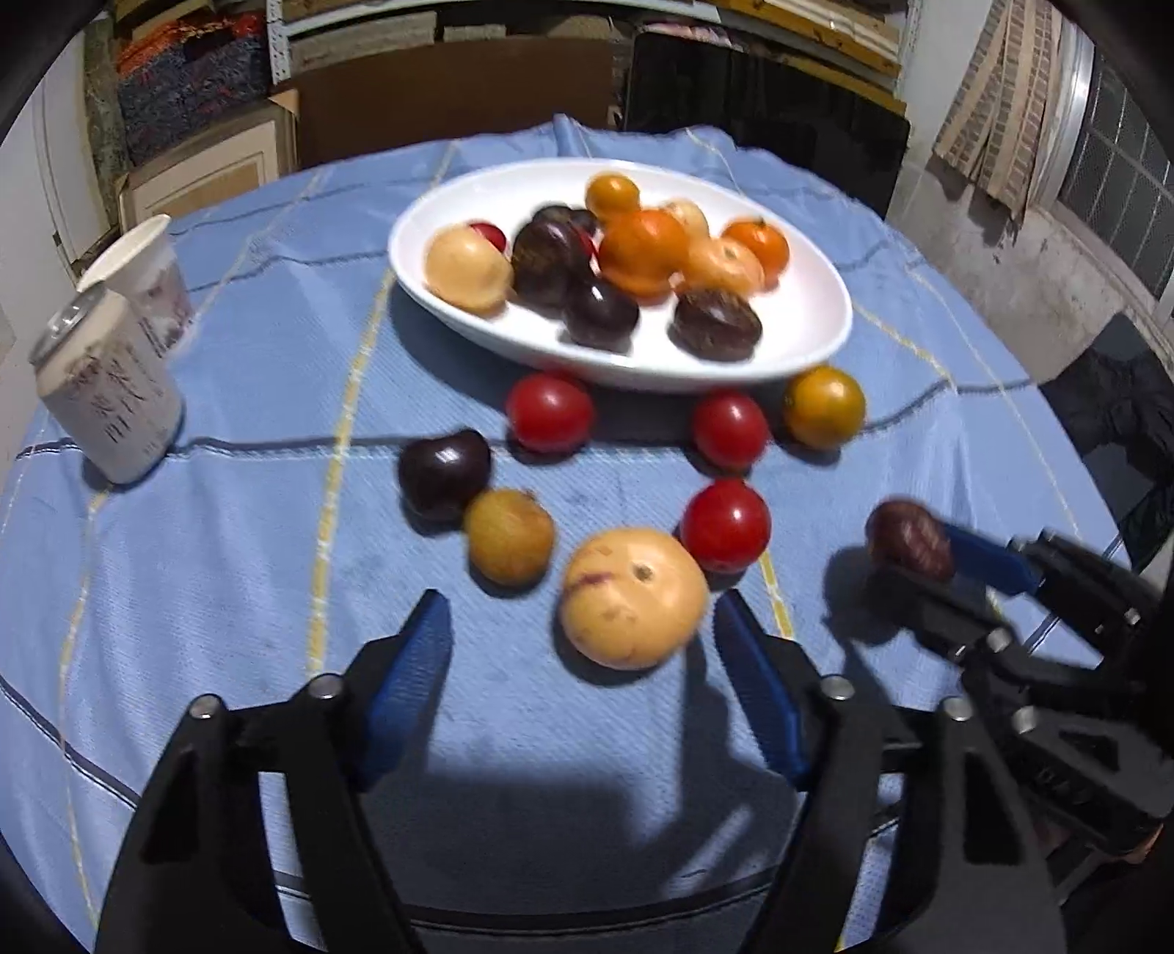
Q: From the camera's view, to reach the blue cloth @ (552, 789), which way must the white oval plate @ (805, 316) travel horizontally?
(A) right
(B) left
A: (B)
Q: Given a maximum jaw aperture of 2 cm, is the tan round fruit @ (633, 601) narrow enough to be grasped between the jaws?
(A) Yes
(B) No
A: (B)
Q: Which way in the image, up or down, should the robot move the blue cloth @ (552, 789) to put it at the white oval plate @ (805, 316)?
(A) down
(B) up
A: (B)
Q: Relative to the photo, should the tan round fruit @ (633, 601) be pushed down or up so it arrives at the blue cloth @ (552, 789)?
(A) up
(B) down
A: (B)
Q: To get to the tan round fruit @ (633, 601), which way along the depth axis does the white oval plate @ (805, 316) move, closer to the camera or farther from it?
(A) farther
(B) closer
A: (B)
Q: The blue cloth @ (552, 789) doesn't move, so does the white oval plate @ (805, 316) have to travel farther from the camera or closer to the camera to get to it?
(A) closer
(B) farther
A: (A)
